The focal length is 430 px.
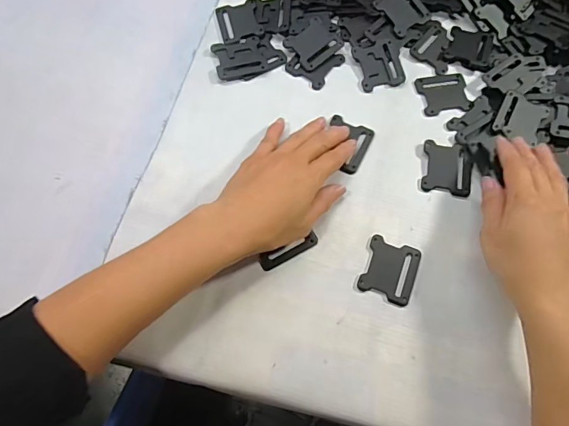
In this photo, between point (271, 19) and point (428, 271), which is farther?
point (271, 19)

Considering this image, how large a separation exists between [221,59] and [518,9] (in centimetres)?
32.0

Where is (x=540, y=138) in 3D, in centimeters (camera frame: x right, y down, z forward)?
(24.1, -7.0, 40.9)

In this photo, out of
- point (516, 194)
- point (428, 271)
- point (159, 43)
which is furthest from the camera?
point (159, 43)

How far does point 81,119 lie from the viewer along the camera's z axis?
41.1cm

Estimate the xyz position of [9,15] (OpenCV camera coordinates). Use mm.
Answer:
(-295, -212, 448)

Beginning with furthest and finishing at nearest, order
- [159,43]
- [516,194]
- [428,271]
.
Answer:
1. [159,43]
2. [428,271]
3. [516,194]

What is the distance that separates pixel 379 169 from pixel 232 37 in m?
0.206

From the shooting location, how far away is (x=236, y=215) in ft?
1.041

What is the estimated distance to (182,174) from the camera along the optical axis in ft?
1.280

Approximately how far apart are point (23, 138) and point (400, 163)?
0.362m

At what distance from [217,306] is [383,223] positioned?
16.1 cm

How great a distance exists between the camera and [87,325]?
0.273 meters

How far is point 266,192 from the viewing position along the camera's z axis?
32.5cm

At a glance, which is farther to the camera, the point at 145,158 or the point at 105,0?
the point at 105,0

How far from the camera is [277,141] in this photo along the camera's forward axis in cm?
38.1

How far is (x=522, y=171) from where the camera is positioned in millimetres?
349

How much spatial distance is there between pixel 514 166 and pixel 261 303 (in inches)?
9.27

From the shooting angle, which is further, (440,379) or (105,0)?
(105,0)

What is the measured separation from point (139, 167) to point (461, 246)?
0.297 metres

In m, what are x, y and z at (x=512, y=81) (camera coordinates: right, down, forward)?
(0.227, -0.131, 0.430)

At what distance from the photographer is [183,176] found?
0.389 metres

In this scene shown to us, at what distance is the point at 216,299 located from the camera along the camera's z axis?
35.7cm
